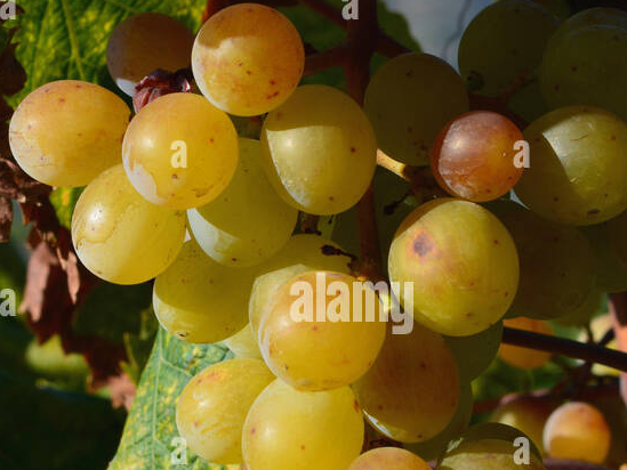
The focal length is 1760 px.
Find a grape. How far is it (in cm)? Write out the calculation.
Pixel: (455, 267)
Opposite edges: (421, 205), (487, 327)
Apparent size = √((487 − 421)² + (327 − 205)²) = 139 px
Real size ≈ 2.0 cm
Distance = focal length × real size ÷ apparent size = 1760 × 2.0 ÷ 139 = 25.3 cm
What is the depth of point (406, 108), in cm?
26.6
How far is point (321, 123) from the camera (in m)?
0.255
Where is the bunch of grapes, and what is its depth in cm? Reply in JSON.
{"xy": [391, 337], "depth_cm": 25.9}
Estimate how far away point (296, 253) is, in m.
0.273
